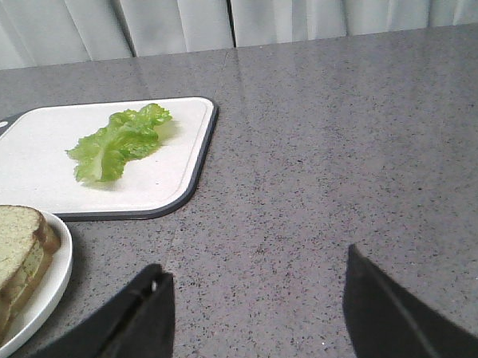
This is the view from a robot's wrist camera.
**Question:** Is the gripper's horizontal pixel coordinate larger or smaller than the lettuce's, when x is measured from the right edge of the camera image?
**Answer:** smaller

**Question:** The lettuce gets reached by a sideways scan starting at the image centre if the scan goes which way, left or right?
**Answer:** left

